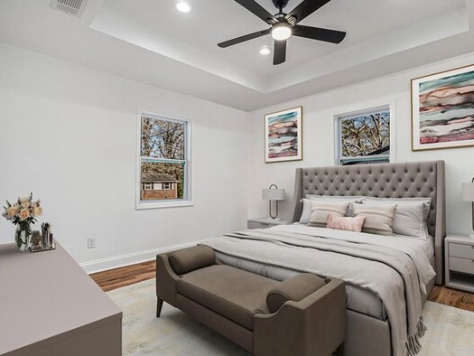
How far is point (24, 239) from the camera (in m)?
2.033
